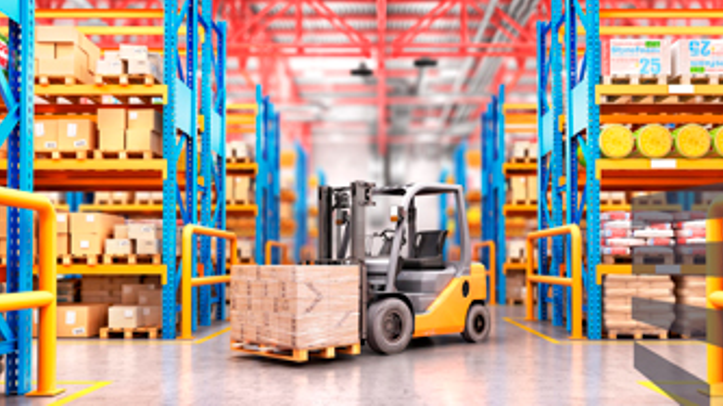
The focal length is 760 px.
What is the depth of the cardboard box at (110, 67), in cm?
893.0
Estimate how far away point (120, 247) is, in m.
9.266
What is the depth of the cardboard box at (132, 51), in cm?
898.4
